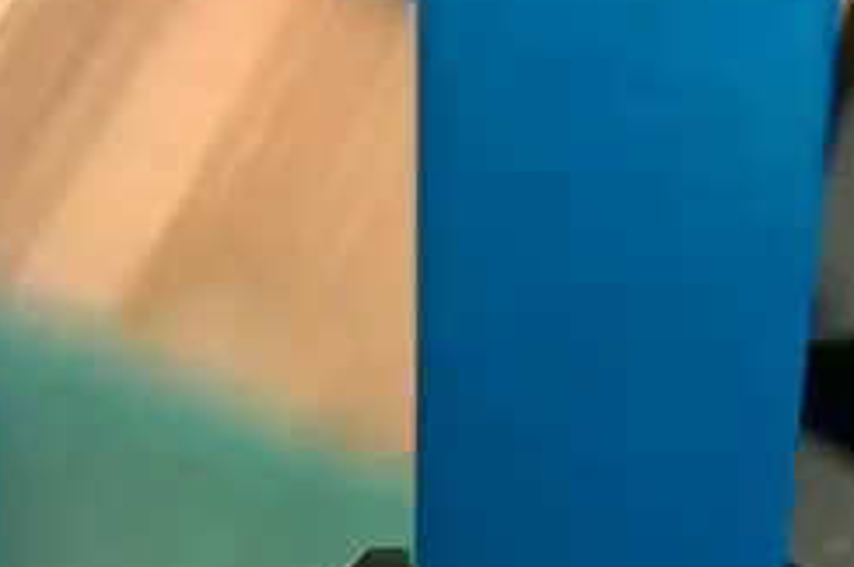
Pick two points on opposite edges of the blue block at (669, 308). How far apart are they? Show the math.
True size: about 3.0 cm
Opposite edges: (418, 308), (813, 308)
Size in pixels = 813 - 418 = 395 px
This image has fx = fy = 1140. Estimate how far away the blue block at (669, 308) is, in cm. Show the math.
Depth = focal length * true size / size in pixels = 1140 * 3.0 / 395 = 8.7 cm
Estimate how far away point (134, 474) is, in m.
0.24
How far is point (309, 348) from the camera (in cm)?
25.8
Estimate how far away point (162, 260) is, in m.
0.24
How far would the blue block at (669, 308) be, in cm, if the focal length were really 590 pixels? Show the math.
Depth = focal length * true size / size in pixels = 590 * 3.0 / 395 = 4.5 cm
